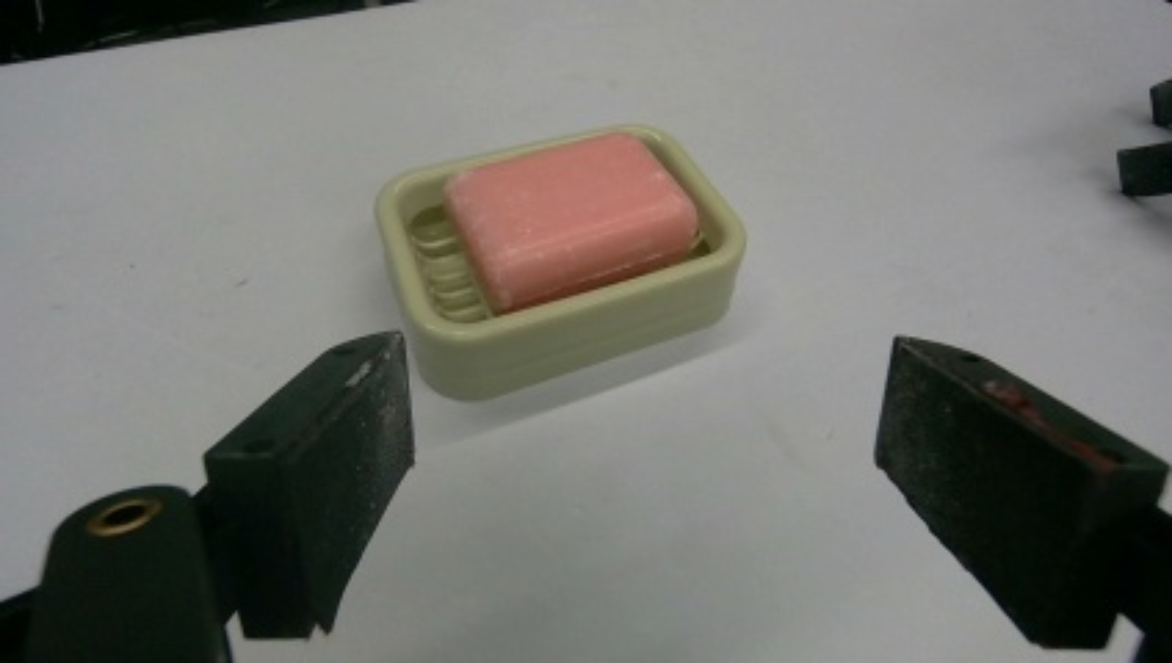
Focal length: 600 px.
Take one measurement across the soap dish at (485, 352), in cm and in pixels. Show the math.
True size ≈ 12.0 cm
Opposite edges: (399, 299), (725, 203)
Size in the image = √((725 - 399)² + (299 - 203)²) = 340 px
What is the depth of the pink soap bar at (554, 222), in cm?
20.4
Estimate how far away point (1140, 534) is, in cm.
6.3
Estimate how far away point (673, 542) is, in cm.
18.1
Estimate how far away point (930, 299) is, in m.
0.24
